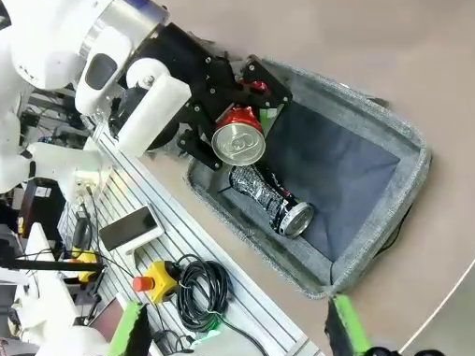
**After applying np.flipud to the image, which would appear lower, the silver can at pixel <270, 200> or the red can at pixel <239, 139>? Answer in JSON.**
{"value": "the red can"}

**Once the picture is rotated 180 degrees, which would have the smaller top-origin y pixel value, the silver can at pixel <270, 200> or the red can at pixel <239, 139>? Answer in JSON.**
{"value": "the silver can"}

